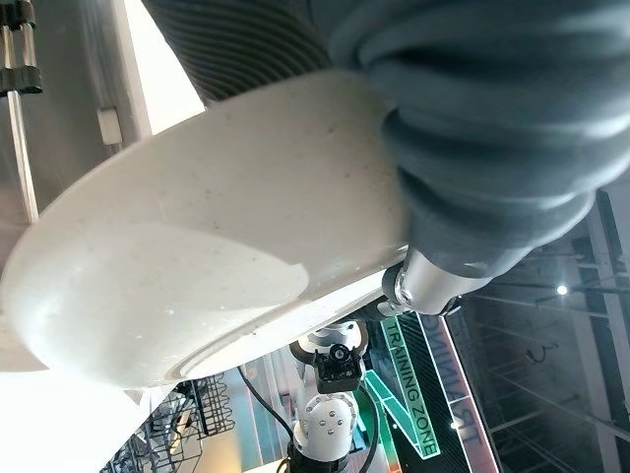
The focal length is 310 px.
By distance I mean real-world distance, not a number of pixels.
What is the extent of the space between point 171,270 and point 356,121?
2.35 inches

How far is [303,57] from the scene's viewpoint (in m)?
0.066

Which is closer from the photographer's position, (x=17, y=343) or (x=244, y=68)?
(x=244, y=68)

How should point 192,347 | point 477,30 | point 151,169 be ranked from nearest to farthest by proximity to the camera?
point 477,30 < point 151,169 < point 192,347

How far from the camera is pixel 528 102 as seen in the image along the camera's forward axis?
2.01 inches

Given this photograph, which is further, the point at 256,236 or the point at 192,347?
the point at 192,347

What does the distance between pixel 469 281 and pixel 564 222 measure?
0.034 meters

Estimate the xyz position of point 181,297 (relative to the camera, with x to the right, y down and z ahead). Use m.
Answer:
(-0.040, 0.012, 0.089)

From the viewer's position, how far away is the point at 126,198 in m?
0.070

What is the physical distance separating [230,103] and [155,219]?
1.27 inches

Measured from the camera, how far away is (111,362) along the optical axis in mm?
111

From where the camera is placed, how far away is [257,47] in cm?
7.0

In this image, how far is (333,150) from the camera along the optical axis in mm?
70

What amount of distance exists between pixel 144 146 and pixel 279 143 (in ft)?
0.094

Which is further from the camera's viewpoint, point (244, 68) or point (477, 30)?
point (244, 68)

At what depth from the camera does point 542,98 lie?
0.050 meters

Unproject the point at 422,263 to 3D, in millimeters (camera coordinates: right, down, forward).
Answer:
(33, 3, 99)

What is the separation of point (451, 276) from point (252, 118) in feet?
0.243

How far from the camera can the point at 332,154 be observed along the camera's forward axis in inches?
2.79

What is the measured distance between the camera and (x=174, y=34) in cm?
7.0

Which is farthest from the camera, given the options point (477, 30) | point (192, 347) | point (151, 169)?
point (192, 347)

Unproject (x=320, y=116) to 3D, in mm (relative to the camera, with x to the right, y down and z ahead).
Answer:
(0, -29, 66)
